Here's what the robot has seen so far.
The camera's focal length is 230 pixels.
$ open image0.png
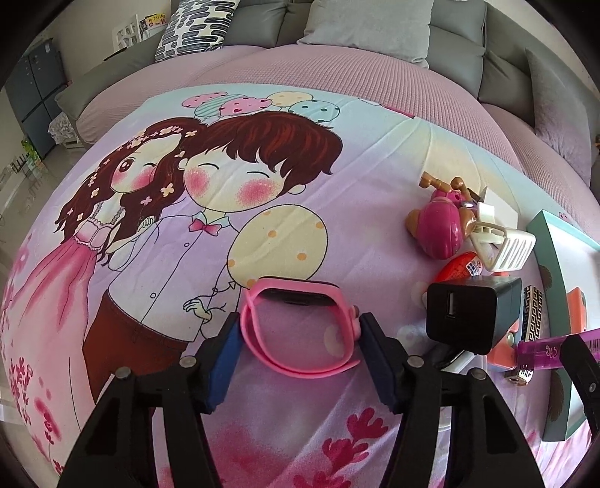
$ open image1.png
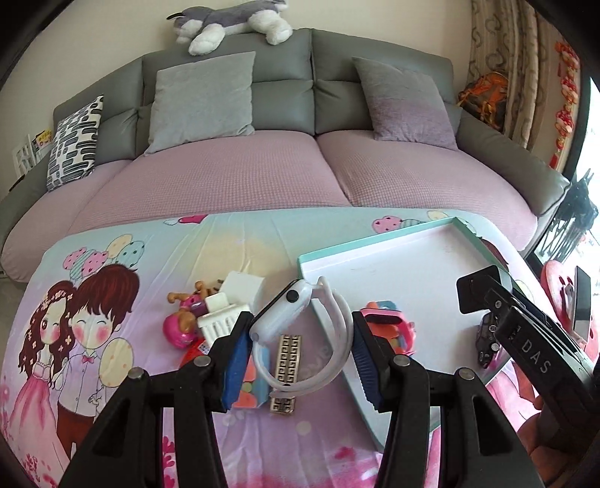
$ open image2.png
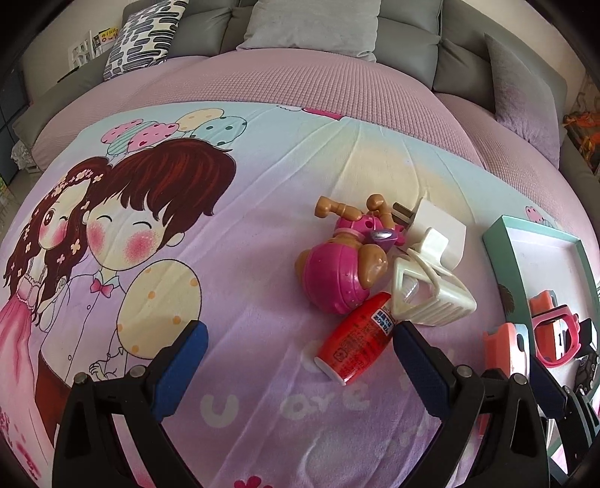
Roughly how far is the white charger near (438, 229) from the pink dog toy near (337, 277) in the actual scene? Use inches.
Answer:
3.4 in.
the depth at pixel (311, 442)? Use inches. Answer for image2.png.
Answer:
3.5 in.
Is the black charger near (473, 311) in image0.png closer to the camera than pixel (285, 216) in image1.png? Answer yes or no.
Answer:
Yes.
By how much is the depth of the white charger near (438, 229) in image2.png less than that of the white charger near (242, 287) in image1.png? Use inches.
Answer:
4.5 in.
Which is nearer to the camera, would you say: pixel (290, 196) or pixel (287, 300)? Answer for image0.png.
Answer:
Pixel (287, 300).
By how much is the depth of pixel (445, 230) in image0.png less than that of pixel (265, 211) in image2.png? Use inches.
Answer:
1.4 in.
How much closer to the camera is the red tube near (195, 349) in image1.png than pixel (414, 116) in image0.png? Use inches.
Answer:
1.7 in.
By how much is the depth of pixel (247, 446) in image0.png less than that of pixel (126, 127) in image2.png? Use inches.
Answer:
4.8 in.
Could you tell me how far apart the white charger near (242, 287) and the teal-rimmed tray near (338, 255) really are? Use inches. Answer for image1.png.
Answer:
4.9 in.
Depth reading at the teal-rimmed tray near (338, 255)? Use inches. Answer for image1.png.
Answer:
11.3 in.
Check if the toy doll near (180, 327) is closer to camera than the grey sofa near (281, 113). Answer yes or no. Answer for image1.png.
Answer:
Yes.
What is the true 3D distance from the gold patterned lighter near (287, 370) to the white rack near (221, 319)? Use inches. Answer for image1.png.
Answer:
3.0 in.
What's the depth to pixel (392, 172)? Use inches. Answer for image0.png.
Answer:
6.9 in.
